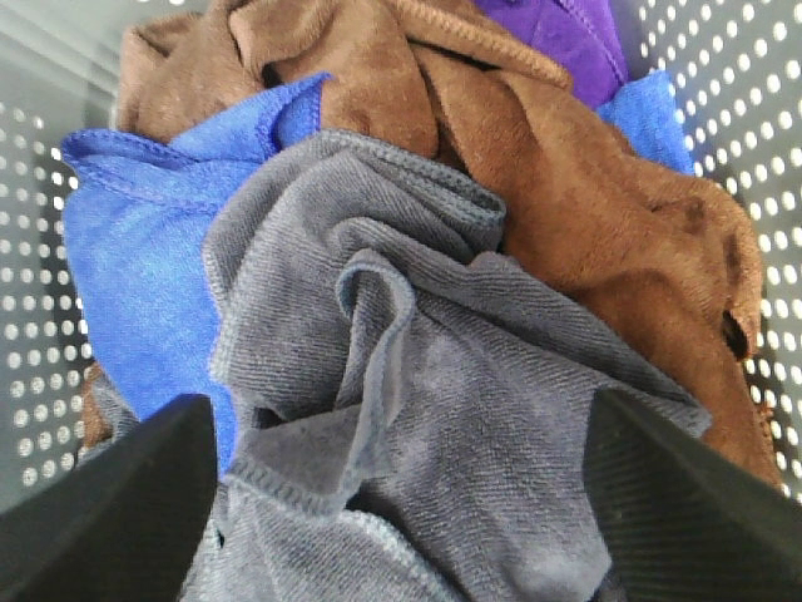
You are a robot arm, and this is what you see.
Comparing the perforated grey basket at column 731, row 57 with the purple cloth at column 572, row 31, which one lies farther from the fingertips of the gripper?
The purple cloth.
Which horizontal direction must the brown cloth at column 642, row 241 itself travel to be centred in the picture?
Left.
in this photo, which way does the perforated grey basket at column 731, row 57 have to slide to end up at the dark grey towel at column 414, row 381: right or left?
Left.
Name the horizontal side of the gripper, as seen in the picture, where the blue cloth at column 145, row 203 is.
Left.
